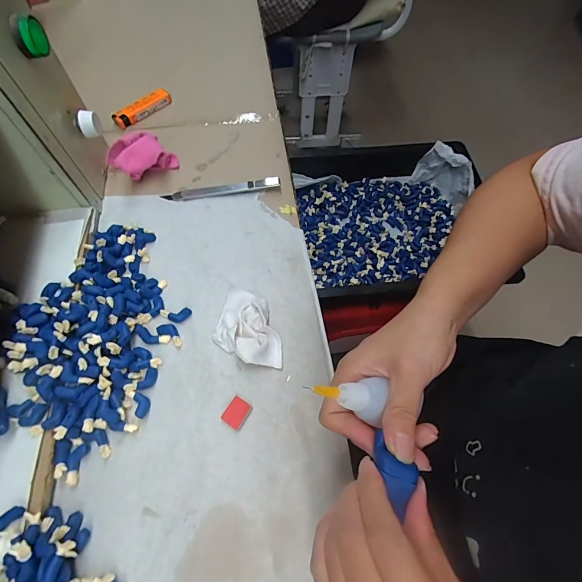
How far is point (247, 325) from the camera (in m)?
0.30
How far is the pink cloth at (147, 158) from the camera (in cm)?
39.1
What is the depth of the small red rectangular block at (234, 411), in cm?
28.2
